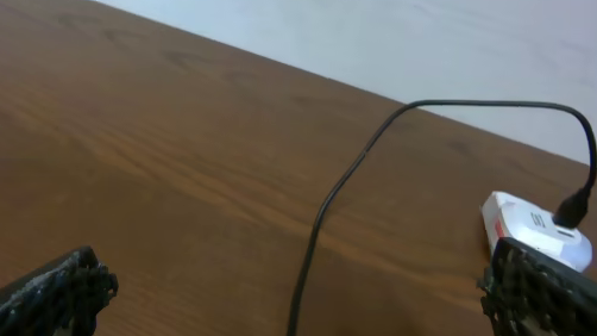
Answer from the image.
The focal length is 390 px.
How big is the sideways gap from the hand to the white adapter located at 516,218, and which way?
Close to 19.1 centimetres right.
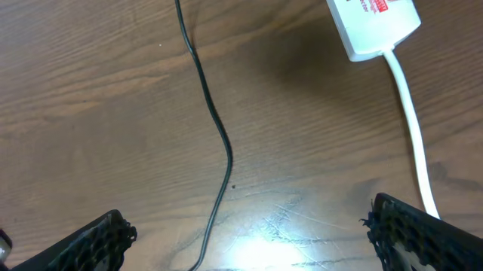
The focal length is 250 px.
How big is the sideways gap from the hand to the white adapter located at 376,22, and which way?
Close to 12.5 centimetres right.
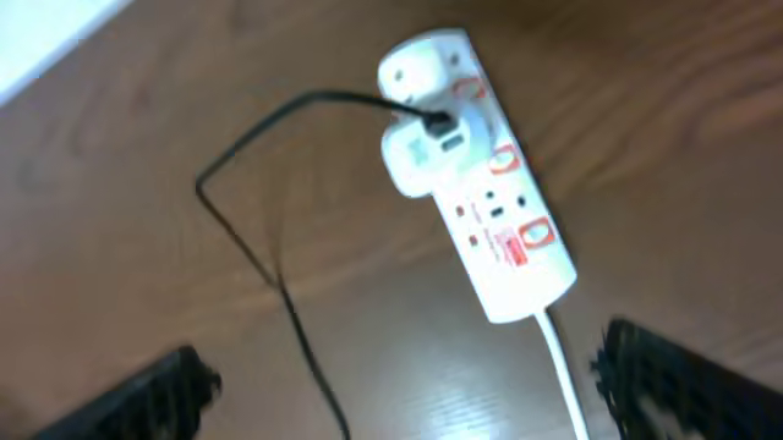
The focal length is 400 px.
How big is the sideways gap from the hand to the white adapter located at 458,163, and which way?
Close to 4.2 centimetres right.
